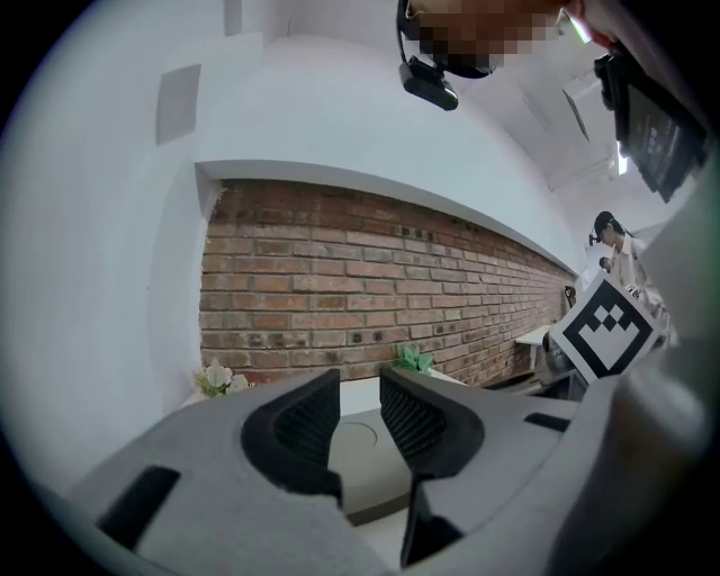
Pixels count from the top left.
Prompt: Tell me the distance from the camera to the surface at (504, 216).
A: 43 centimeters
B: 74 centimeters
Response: B

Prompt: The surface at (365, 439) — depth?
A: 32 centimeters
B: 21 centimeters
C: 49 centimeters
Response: B

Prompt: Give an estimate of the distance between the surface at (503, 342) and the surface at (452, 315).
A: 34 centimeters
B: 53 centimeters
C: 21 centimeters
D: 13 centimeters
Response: B

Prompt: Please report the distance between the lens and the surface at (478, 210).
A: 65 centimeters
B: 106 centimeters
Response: A

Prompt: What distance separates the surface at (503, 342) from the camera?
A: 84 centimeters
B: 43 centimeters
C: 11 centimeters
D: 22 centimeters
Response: A

